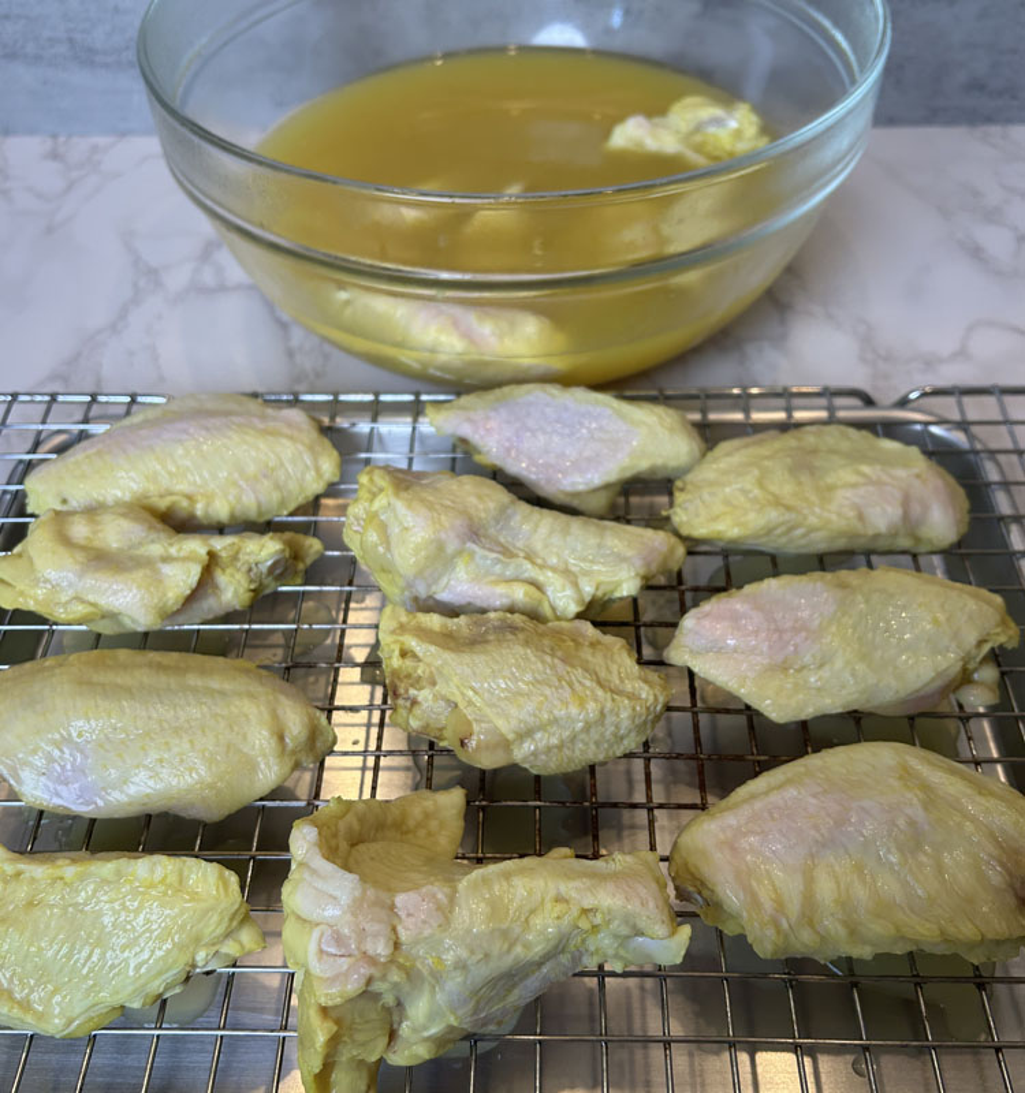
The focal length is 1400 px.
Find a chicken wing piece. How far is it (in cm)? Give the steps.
Location: (492, 547)
Endpoints: (347, 525), (675, 569)
Size in pixels = sqrt((675 - 347)^2 + (569 - 525)^2) = 331 px
Real size ≈ 9.8 cm
Distance = focal length * real size / size in pixels = 1400 * 9.8 / 331 = 41.5 cm
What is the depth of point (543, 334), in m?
0.458
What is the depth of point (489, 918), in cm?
34.5
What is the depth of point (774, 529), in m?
0.426
